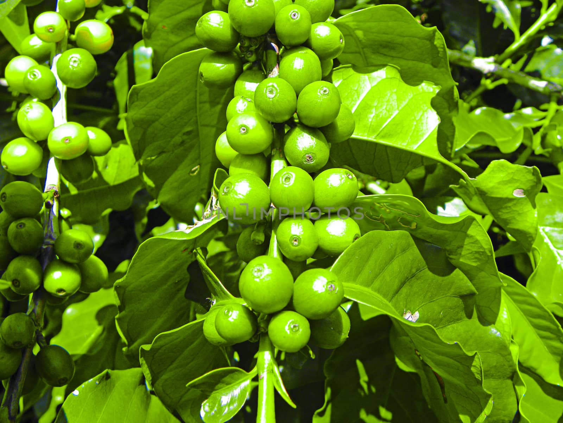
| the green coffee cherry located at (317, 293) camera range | 18.7 cm |
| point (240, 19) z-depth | 20.6 cm |
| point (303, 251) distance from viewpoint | 19.7 cm |
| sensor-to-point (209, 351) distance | 22.0 cm |
